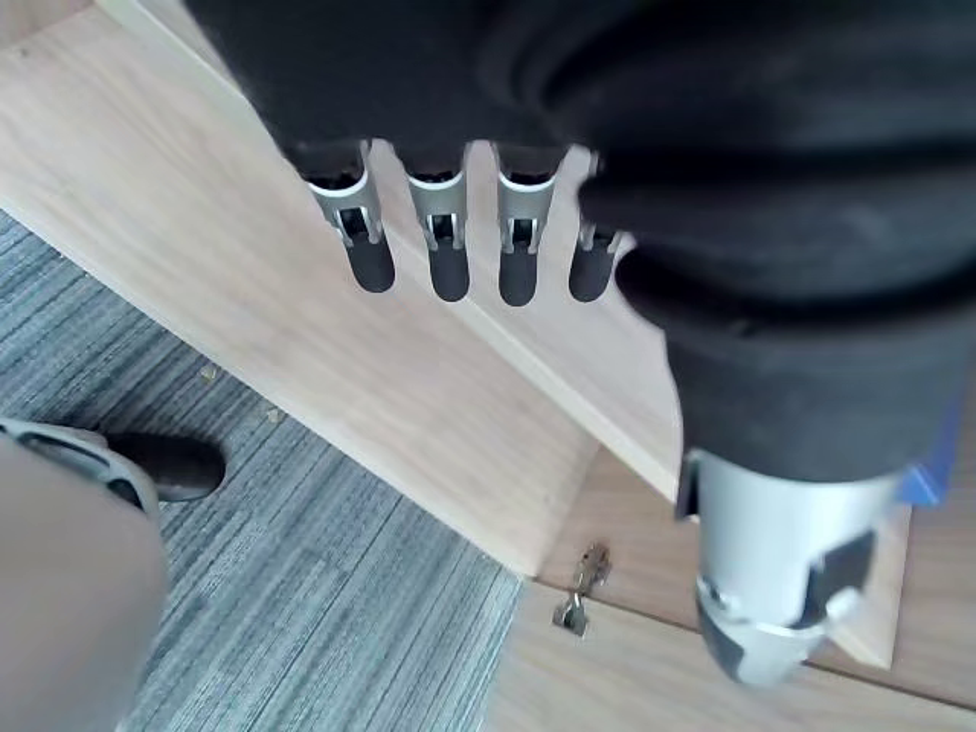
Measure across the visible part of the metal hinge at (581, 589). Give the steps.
Physical size: about 10.5 cm
Edges: (566, 629), (600, 544)
Size in the image = sqrt((600 - 566)^2 + (629 - 544)^2) = 92 px
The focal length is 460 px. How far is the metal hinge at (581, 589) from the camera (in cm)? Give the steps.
Distance = focal length * physical size / size in the image = 460 * 10.5 / 92 = 52.5 cm
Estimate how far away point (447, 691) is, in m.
0.622
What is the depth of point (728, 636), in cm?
6.5
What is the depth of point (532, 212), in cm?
13.9
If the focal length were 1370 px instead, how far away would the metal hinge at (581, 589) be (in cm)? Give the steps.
Distance = focal length * physical size / size in the image = 1370 * 10.5 / 92 = 156.4 cm
